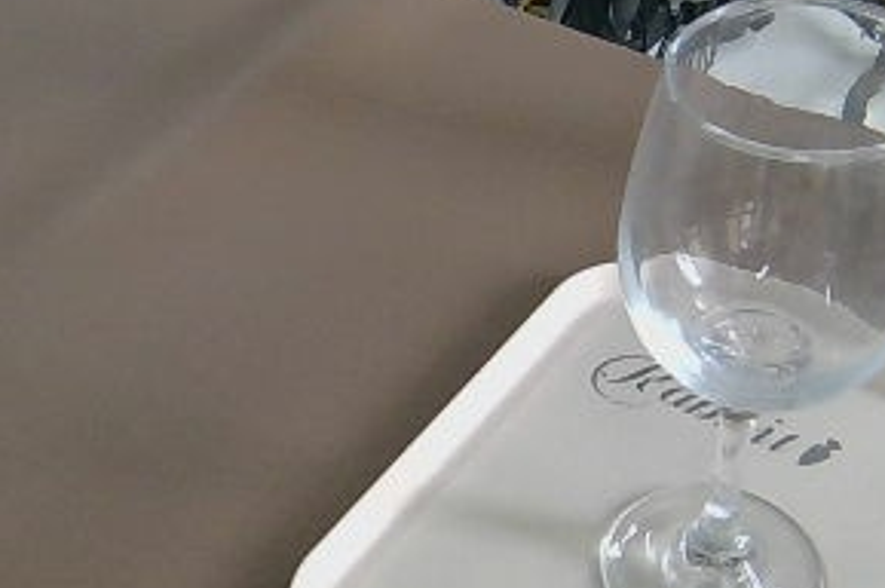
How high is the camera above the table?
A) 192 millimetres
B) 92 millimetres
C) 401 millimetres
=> C) 401 millimetres
